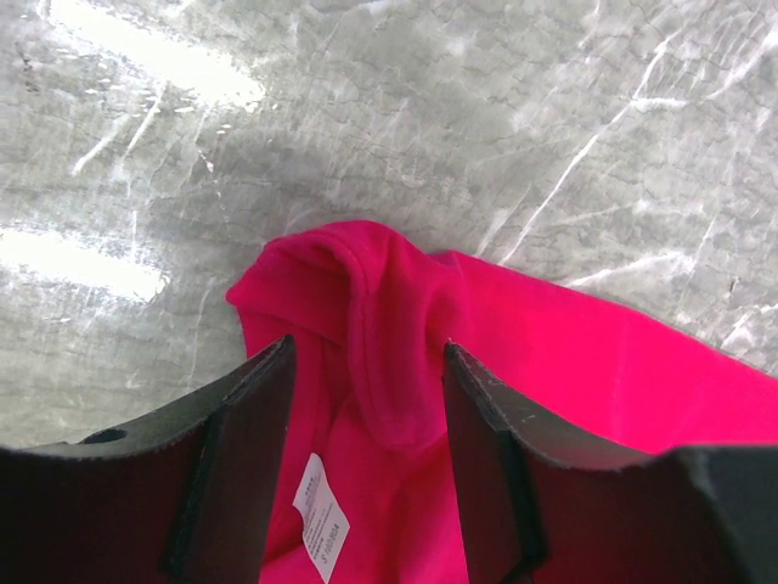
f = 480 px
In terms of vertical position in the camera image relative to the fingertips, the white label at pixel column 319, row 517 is further down.
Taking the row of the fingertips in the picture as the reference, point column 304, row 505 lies below it.
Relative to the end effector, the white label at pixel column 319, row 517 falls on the left.
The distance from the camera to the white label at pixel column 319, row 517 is 173 mm.
